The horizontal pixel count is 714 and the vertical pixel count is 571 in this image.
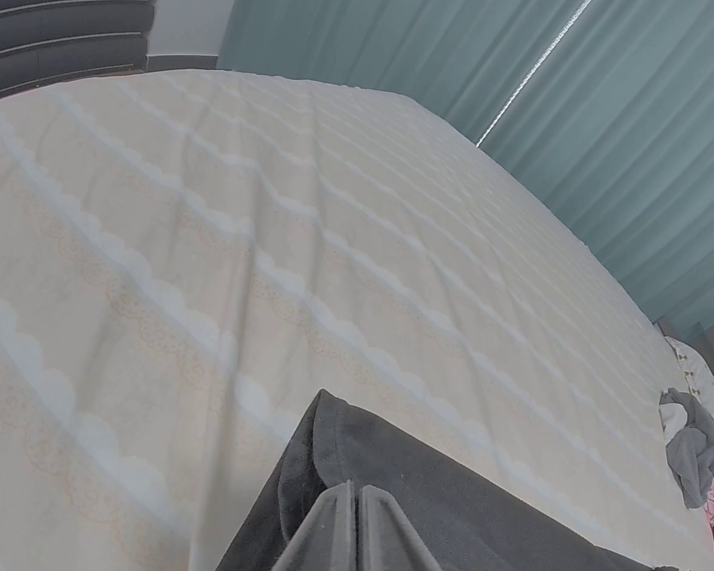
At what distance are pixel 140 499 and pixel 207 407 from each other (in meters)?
0.053

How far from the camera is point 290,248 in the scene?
23.9 cm

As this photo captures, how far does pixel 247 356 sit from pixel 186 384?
3.6cm

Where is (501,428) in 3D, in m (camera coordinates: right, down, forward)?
(0.116, 0.111, 0.219)

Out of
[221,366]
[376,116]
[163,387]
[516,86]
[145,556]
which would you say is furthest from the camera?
[516,86]

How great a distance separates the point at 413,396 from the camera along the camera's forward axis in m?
0.201

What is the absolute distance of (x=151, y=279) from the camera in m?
0.166

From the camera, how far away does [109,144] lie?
0.760ft

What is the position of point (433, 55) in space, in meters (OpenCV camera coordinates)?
(0.352, -1.106, 1.318)

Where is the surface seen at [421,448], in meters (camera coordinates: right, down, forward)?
(0.038, 0.093, 0.164)

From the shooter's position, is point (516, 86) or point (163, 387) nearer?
point (163, 387)

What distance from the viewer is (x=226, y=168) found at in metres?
0.277

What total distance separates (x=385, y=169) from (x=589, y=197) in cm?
132.9

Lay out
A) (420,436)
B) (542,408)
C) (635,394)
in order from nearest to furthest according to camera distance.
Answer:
1. (420,436)
2. (542,408)
3. (635,394)

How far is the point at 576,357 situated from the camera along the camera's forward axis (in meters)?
0.371

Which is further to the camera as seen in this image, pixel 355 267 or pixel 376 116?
pixel 376 116

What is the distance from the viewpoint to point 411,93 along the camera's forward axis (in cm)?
144.7

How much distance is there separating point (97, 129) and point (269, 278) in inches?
9.66

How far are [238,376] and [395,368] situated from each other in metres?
0.106

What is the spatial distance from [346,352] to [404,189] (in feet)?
0.984

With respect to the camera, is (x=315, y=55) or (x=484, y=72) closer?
(x=484, y=72)

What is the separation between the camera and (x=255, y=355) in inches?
6.57

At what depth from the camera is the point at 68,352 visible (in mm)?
116
